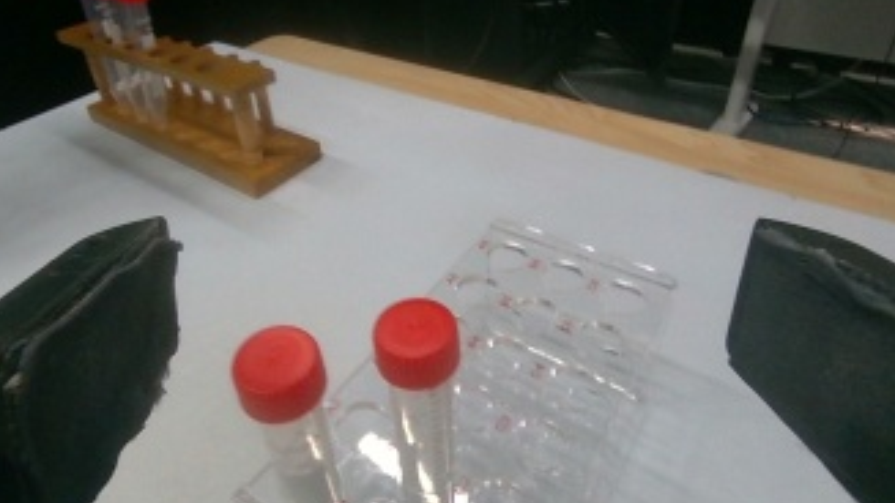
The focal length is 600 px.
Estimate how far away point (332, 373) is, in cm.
29.1
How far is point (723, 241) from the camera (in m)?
0.346
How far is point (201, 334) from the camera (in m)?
0.319
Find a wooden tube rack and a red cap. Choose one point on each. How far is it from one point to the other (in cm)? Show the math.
Wooden tube rack: at (220, 135), depth ≈ 47.7 cm
Red cap: at (417, 334), depth ≈ 14.1 cm
Offset in the image plane ≈ 16.9 cm
Depth offset = 47.7 - 14.1 = 33.6 cm
Distance = √(offset in the image plane² + depth offset²) = √(16.9² + 33.6²) = 37.6 cm
